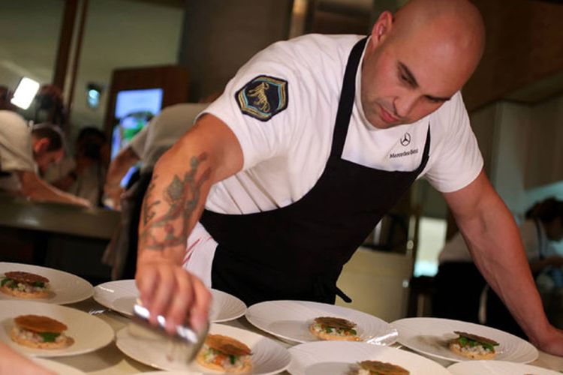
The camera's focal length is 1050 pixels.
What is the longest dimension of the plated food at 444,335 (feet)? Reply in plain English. The physical length of the plated food at 444,335 comes to roughly 0.9ft.
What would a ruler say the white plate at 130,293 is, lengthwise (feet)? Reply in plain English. Physically, the white plate at 130,293 is about 0.9ft in length.
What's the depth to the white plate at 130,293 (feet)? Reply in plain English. By my estimate, the white plate at 130,293 is 6.1ft from the camera.
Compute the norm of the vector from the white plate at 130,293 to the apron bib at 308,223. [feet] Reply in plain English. Going straight from the white plate at 130,293 to the apron bib at 308,223 covers 1.3ft.
